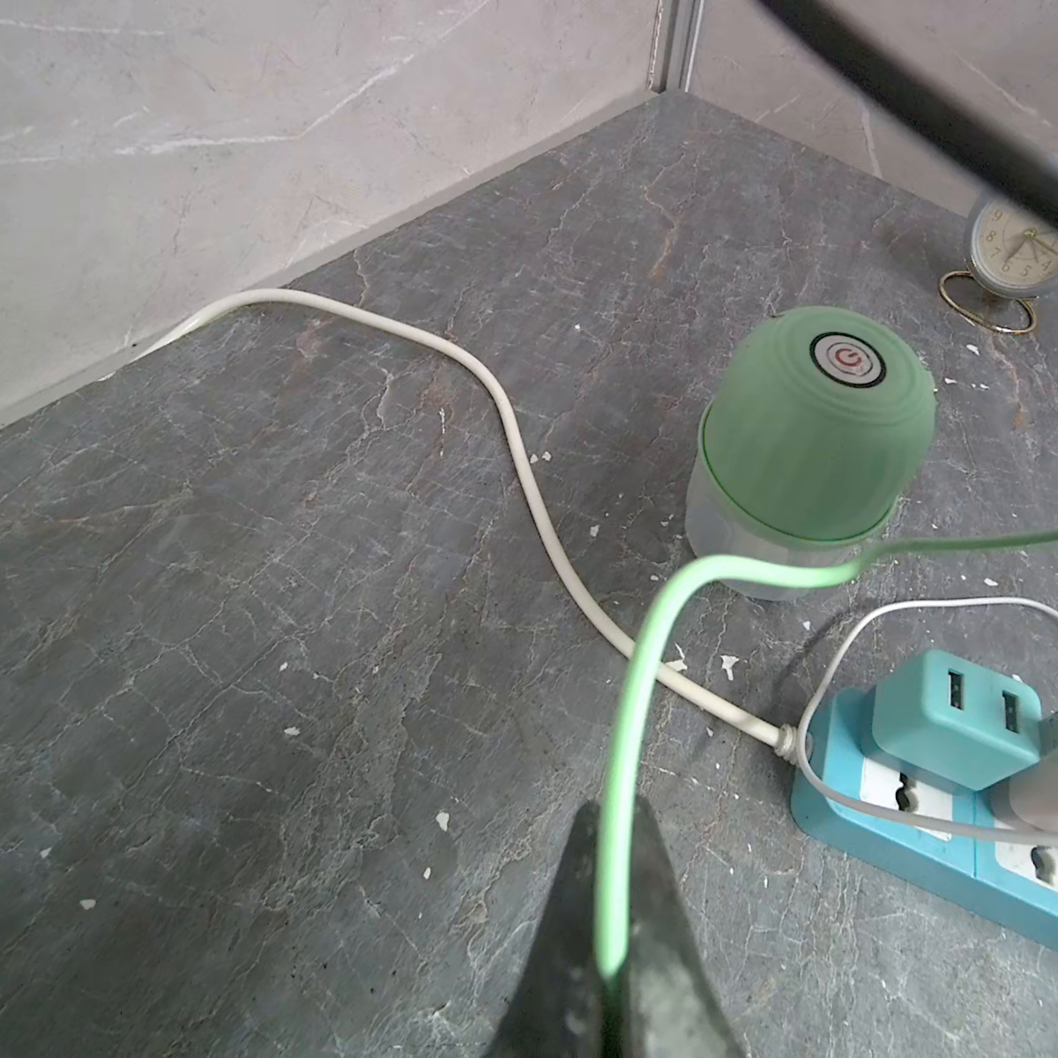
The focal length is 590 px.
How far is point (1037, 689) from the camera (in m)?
0.281
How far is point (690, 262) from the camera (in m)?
0.449
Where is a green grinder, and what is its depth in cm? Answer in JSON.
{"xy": [818, 416], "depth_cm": 20.9}
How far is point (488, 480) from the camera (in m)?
0.313
